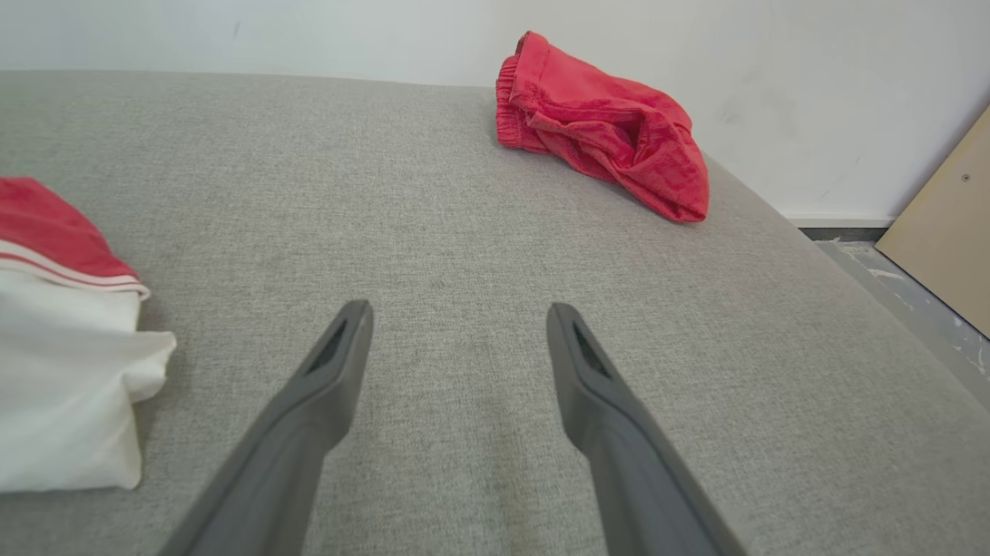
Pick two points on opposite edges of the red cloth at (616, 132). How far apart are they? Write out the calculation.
Physical size: about 14.8 cm
Endpoints: (497, 79), (706, 172)
Size in pixels = sqrt((706 - 497)^2 + (172 - 79)^2) = 229 px
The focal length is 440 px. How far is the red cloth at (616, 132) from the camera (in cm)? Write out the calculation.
Distance = focal length * physical size / size in pixels = 440 * 14.8 / 229 = 28.4 cm
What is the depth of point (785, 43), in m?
0.647
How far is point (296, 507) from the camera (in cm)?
6.8
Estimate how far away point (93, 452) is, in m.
0.126
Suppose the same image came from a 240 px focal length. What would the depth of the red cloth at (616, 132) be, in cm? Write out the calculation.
Distance = focal length * physical size / size in pixels = 240 * 14.8 / 229 = 15.5 cm
